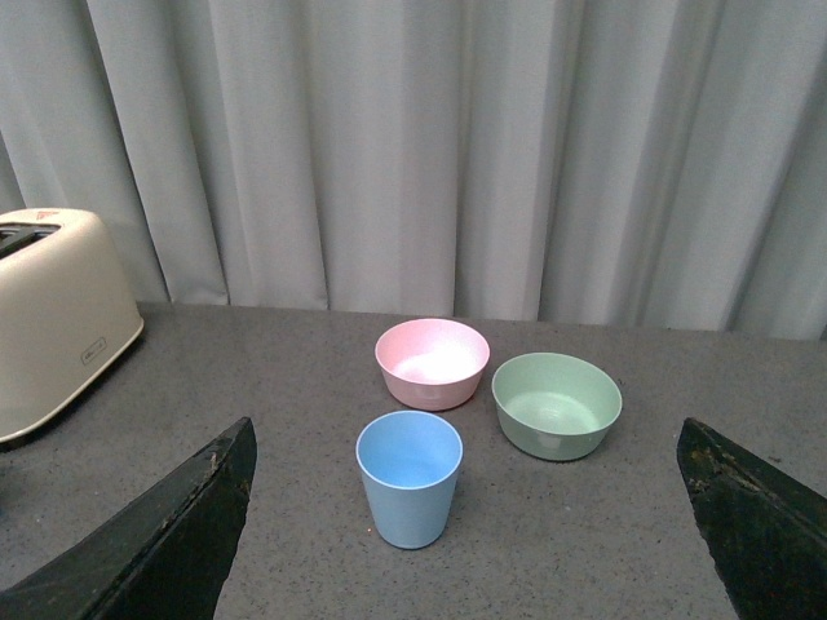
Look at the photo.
How long do you think the cup at pixel (408,451) is?
Answer:
0.101 metres
